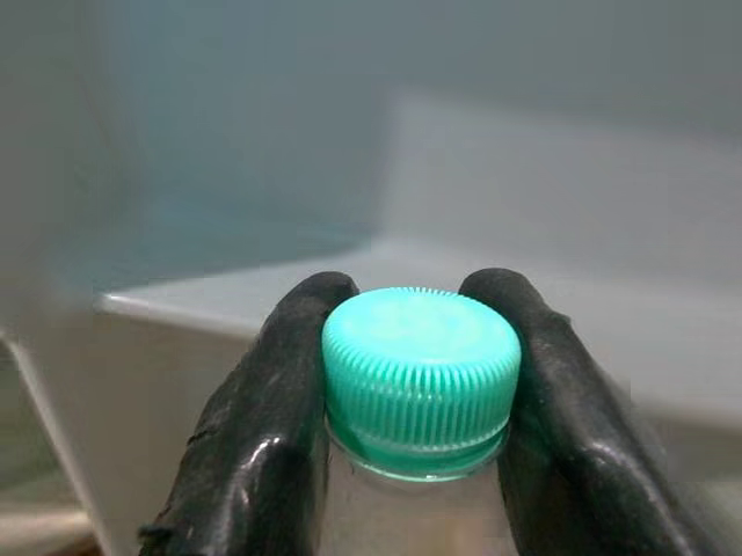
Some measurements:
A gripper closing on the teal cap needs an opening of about 3 cm.
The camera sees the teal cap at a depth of 6 cm.
